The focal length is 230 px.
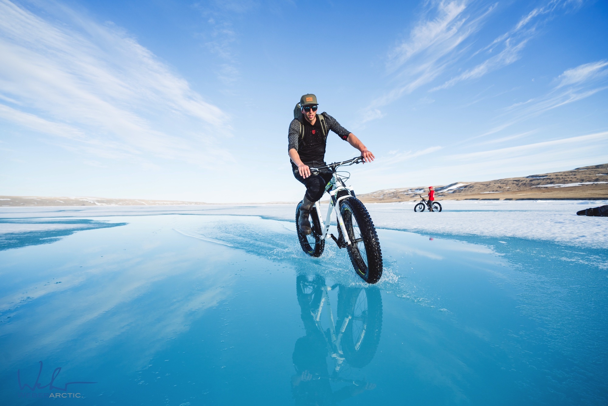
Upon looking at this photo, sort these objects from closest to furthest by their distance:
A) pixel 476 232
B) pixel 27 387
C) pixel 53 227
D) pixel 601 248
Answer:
pixel 27 387 < pixel 601 248 < pixel 476 232 < pixel 53 227

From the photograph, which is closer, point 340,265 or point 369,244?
point 369,244

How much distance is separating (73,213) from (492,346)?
33352 millimetres

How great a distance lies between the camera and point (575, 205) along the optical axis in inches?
686

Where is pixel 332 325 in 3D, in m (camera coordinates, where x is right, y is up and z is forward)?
(0.27, -1.17, 2.15)

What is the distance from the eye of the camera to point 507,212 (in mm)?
12930

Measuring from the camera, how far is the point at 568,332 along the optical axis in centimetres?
188

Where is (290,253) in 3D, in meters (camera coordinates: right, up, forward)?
(-0.29, -1.13, 5.01)

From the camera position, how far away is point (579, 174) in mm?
61594

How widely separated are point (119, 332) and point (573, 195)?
1863 inches

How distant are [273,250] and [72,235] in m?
8.02

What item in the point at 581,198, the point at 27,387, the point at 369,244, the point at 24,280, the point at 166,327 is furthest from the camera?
the point at 581,198

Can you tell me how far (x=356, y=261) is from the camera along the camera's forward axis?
349cm

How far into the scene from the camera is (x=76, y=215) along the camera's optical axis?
21.2m

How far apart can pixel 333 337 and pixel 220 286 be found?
1829mm

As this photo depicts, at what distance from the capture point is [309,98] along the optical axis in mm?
3699

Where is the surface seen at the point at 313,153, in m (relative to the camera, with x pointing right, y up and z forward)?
(0.18, 0.93, 4.26)

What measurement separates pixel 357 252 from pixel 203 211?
22681 mm

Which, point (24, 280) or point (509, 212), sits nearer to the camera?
point (24, 280)

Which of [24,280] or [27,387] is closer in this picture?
[27,387]

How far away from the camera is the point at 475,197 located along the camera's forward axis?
54250mm

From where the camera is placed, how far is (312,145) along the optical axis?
13.8 feet

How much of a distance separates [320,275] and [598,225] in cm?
916
